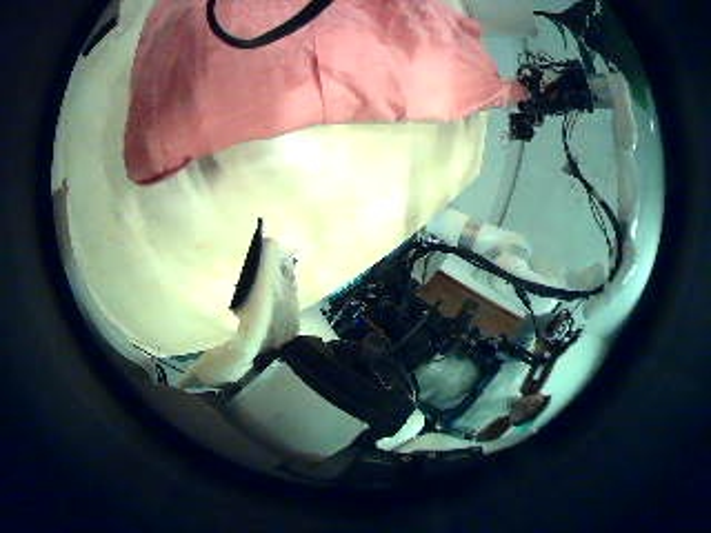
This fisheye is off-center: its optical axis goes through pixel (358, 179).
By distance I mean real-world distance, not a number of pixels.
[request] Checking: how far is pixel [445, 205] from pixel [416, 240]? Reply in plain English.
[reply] Between pixel [445, 205] and pixel [416, 240], the distance is 143 millimetres.
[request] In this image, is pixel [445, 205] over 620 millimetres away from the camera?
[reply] no
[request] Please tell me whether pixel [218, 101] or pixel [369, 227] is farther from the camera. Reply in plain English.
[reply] Between pixel [218, 101] and pixel [369, 227], the object deeper in the scene is pixel [369, 227].
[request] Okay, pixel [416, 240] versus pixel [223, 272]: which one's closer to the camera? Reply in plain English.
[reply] Weighing pixel [416, 240] against pixel [223, 272] for camera distance, the nearer is pixel [223, 272].
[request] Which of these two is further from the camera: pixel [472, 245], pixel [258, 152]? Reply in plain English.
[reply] Between pixel [258, 152] and pixel [472, 245], the one that lies farther from the camera is pixel [472, 245].
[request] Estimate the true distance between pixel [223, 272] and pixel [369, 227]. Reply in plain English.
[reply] Pixel [223, 272] and pixel [369, 227] are 212 millimetres apart.
